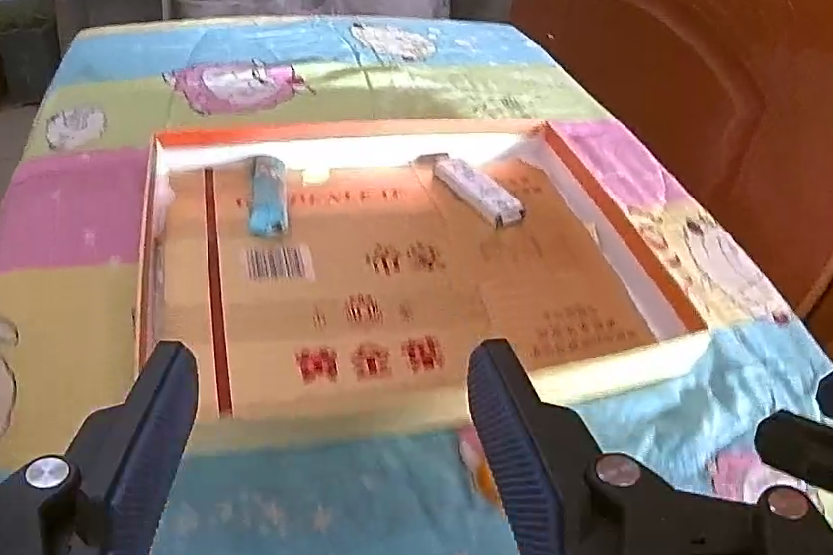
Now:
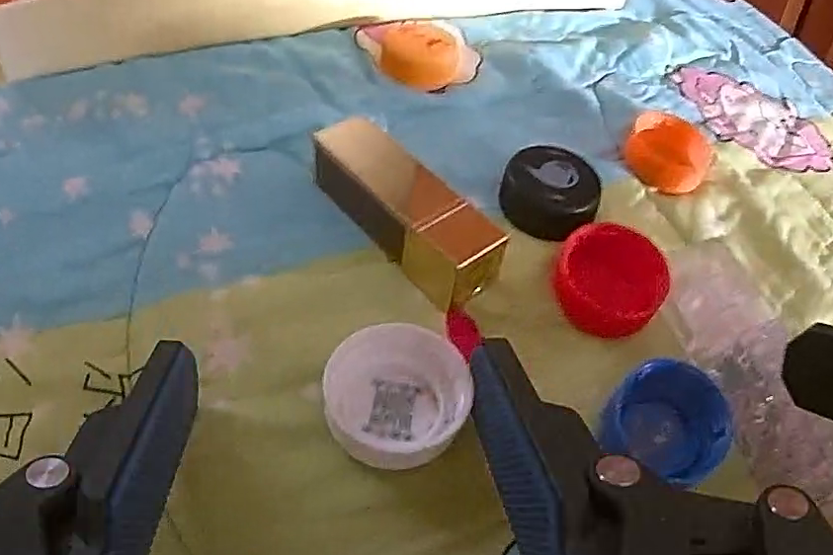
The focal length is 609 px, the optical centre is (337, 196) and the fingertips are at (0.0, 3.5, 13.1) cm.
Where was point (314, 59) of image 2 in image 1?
[424, 473]
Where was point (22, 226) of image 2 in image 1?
out of view
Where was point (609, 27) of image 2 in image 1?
[670, 409]
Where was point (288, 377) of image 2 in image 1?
out of view
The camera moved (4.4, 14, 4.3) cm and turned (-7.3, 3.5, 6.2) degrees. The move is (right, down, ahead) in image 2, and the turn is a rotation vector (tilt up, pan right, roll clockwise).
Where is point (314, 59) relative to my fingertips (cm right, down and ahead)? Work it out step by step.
Match in image 1: (424, 473)
Lens distortion: too large to triangulate
Depth by eye ≈ 22.6 cm
Right of the camera = (x - centre x) · depth / focal length = (314 - 337) · 22.6 / 609 = -0.9 cm
Down from the camera = (y - centre y) · depth / focal length = (59 - 196) · 22.6 / 609 = -5.1 cm
From the fingertips = (right, down, depth) - fingertips = (-0.9, -5.1, 22.6) - (0.0, 3.5, 13.1) = (-0.9, -8.6, 9.5) cm
Between the fingers? no
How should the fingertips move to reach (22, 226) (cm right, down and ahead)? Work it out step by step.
Match in image 1: out of view, so can't triangulate
Depth by eye ≈ 15.8 cm
Right of the camera ≈ -9.1 cm
Down from the camera ≈ 0.9 cm
From the fingertips = (right, down, depth) - fingertips = (-9.1, 0.9, 15.8) - (0.0, 3.5, 13.1) = (-9.1, -2.6, 2.7) cm
Between the fingers? no
